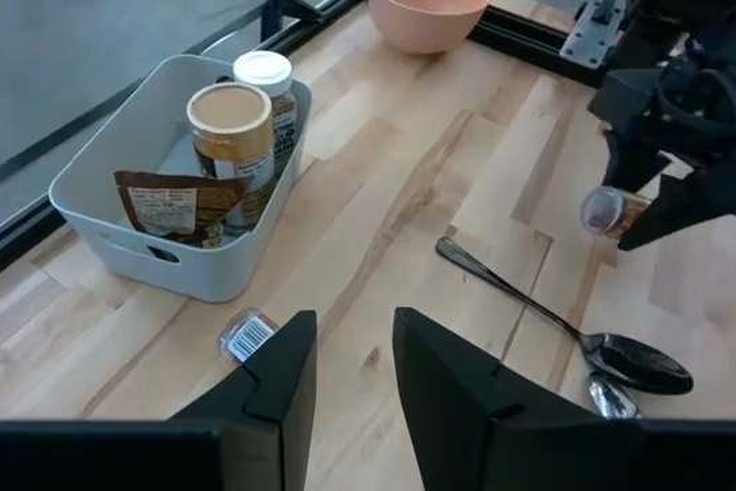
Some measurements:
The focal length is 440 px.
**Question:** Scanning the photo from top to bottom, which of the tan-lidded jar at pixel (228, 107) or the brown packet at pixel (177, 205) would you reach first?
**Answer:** the tan-lidded jar

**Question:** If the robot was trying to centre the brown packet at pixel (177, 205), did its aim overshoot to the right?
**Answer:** yes

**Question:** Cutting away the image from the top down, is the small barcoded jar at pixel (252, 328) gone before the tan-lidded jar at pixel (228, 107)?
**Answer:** no

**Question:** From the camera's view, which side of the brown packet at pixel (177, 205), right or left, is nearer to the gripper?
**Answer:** right

